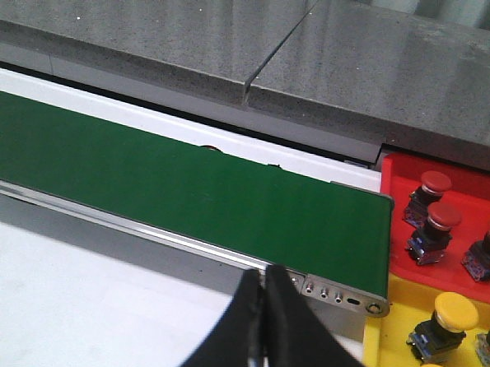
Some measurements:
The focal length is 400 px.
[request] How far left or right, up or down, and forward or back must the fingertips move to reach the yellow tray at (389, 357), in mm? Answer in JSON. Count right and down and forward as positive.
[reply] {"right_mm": 122, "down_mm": 227, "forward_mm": 222}
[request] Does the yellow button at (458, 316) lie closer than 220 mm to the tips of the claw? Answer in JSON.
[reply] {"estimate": false}
